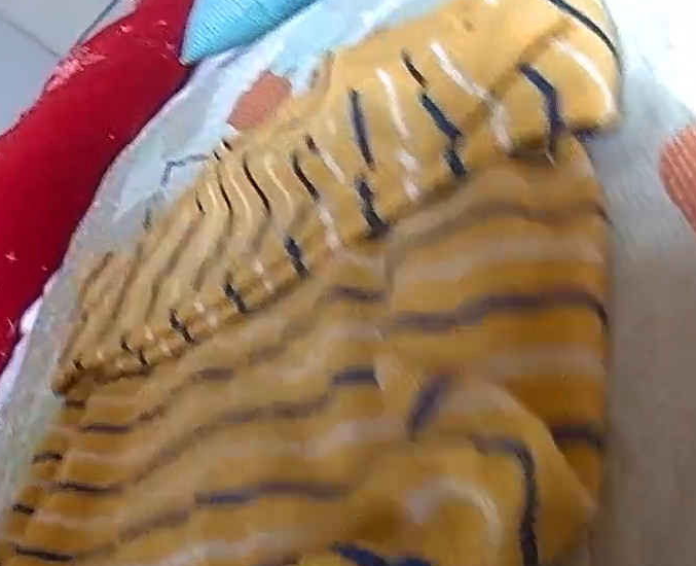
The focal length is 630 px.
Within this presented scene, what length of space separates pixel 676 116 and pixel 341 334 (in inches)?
5.88

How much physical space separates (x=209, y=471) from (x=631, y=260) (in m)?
0.168

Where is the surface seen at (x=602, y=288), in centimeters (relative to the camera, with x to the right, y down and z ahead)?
(7.5, -0.3, 17.7)

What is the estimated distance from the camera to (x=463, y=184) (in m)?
0.229

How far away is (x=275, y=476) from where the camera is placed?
0.199m

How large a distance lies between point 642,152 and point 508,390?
0.105 meters

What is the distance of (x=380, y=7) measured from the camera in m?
0.510

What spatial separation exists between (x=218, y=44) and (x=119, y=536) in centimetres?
62.6

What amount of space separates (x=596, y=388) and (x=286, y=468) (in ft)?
0.335

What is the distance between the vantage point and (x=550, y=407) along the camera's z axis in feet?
0.511

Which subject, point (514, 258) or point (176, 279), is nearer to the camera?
point (514, 258)

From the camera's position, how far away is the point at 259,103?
576 mm

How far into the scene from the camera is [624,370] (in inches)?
6.16

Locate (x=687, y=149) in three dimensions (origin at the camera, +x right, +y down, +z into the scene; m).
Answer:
(0.113, -0.052, 0.188)

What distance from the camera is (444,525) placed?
0.415 ft

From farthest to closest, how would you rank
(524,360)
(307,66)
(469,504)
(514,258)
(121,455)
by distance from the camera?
1. (307,66)
2. (121,455)
3. (514,258)
4. (524,360)
5. (469,504)

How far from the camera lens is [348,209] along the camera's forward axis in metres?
0.271

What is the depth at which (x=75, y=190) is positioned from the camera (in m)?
0.803

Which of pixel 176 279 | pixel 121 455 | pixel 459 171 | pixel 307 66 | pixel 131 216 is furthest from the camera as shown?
pixel 131 216

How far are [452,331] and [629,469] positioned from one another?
0.226 feet

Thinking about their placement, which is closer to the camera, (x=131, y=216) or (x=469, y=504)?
(x=469, y=504)

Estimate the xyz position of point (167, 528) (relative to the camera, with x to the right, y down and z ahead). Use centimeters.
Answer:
(-6.9, 9.3, 22.1)

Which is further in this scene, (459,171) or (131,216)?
(131,216)
